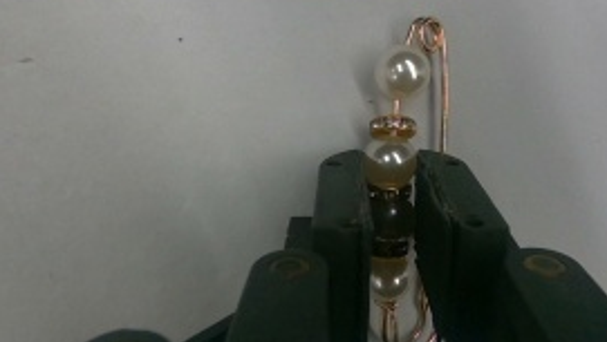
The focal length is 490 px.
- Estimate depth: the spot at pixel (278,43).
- 0.101 meters
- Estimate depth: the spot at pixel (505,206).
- 0.113 meters
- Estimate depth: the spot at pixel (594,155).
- 0.114 meters
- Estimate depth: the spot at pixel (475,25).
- 0.106 meters
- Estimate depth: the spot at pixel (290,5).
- 0.100 meters
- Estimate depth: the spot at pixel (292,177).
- 0.105 meters
